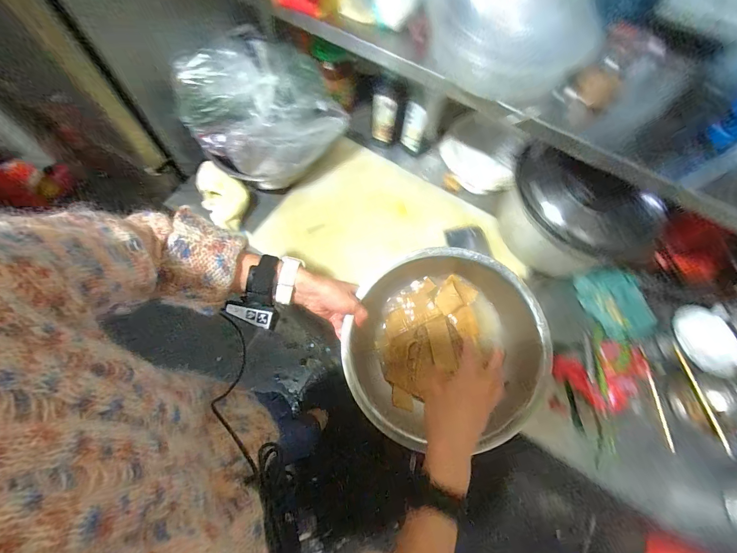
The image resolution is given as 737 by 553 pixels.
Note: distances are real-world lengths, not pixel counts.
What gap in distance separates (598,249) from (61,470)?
30.74 inches

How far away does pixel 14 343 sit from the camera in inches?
7.75

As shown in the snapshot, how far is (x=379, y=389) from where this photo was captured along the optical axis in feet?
1.770

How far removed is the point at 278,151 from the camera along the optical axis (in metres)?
0.710

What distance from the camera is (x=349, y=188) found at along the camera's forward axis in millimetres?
839

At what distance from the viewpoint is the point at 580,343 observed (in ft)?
2.290

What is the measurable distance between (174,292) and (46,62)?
56.5 centimetres

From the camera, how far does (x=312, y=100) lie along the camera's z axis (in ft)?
2.323

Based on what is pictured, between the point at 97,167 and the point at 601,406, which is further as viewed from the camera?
the point at 97,167

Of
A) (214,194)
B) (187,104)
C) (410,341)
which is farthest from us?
(214,194)

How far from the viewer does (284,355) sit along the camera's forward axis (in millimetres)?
1394

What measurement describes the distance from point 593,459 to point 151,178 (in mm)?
1143

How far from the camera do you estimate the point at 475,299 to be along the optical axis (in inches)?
21.23

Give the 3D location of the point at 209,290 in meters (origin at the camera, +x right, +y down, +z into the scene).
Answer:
(-0.204, 0.017, 0.421)

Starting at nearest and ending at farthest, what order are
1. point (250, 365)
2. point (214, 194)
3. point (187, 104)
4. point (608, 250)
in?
point (608, 250)
point (187, 104)
point (214, 194)
point (250, 365)

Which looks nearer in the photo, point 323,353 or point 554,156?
point 554,156

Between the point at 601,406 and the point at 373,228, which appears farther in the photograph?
the point at 373,228

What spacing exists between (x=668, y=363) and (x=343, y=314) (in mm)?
707

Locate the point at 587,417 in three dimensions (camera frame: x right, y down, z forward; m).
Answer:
(0.427, 0.275, 0.641)

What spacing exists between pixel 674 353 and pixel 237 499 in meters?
0.856

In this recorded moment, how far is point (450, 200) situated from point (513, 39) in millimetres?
342

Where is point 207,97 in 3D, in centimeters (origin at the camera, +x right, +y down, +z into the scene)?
(-33.3, -37.0, 68.0)

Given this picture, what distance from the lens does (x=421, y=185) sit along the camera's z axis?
0.859 m
